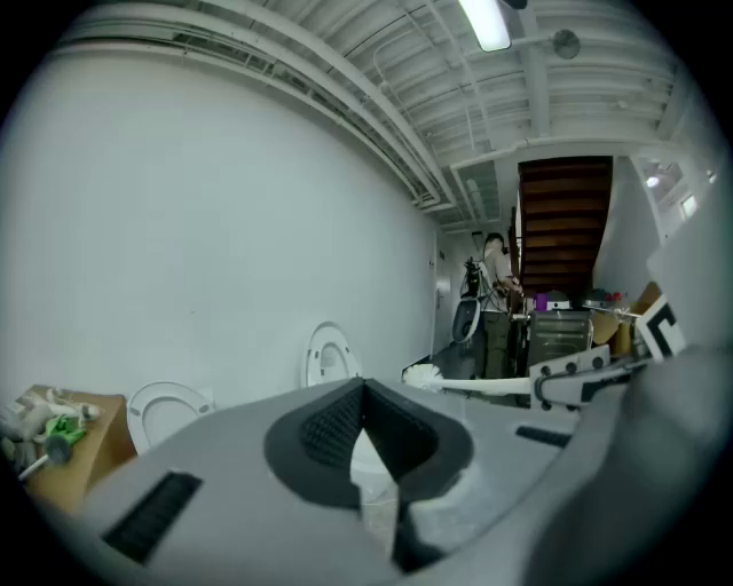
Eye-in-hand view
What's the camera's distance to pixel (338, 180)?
It's roughly 121.5 cm from the lens.
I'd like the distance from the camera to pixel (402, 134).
I'd estimate 118.0 cm.
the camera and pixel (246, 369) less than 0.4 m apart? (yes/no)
No
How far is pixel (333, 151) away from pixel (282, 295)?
roughly 122.3 cm
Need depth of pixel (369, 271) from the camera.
Its depth is about 148.1 cm.
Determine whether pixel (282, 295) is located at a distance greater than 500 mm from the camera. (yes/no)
Yes
